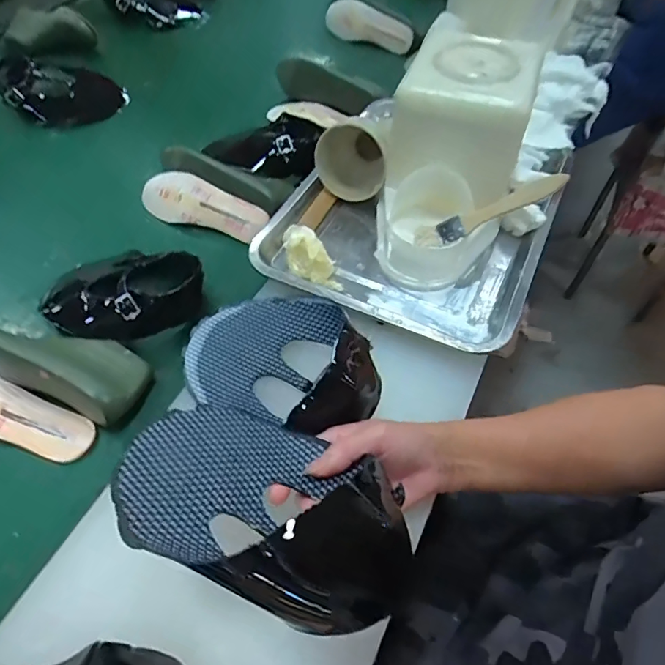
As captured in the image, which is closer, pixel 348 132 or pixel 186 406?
pixel 186 406

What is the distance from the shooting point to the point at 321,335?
1.528 feet

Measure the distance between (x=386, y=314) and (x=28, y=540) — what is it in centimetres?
38.1

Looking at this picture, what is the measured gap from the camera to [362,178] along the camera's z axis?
2.004 ft

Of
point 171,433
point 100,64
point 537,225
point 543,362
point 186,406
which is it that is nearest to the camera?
point 171,433

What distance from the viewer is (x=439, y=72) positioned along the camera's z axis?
47.0 centimetres

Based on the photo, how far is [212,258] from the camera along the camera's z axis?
602mm

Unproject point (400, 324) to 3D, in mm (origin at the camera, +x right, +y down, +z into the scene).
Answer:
(67, -8, 468)

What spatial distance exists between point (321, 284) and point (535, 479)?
0.883 feet

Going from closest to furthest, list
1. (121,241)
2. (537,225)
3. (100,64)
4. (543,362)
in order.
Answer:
(537,225), (121,241), (100,64), (543,362)

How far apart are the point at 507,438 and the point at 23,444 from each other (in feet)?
1.454

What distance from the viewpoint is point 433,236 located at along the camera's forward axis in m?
0.483

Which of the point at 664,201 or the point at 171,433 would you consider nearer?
the point at 171,433

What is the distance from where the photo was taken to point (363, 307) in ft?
1.583

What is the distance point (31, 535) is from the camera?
42.1cm

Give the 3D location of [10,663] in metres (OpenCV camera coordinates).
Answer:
(-0.216, 0.222, 0.321)

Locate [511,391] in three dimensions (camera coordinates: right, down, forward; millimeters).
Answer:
(480, 158, 1285)

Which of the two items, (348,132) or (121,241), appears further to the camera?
(121,241)

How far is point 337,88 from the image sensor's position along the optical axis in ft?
2.635

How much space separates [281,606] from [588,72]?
30.81 inches

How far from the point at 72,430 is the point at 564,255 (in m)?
1.683

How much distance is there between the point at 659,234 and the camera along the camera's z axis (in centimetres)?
115.0

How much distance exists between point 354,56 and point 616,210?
71.2 centimetres
